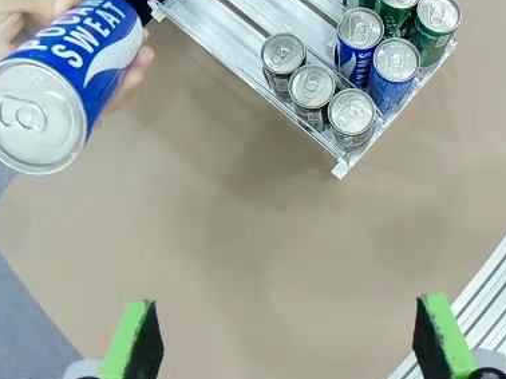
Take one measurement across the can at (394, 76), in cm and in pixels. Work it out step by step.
Real span ≈ 4.4 cm
Edge pixels: (374, 68), (411, 83)
Span in pixels = √((411 − 374)² + (83 − 68)²) = 40 px
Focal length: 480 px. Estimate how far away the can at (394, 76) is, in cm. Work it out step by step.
Distance from the camera = focal length × real span ÷ span in pixels = 480 × 4.4 ÷ 40 = 52.8 cm
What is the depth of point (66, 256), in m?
0.64
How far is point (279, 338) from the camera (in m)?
0.60
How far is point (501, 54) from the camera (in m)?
0.64
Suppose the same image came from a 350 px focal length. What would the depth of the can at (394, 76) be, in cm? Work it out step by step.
Distance from the camera = focal length × real span ÷ span in pixels = 350 × 4.4 ÷ 40 = 38.5 cm
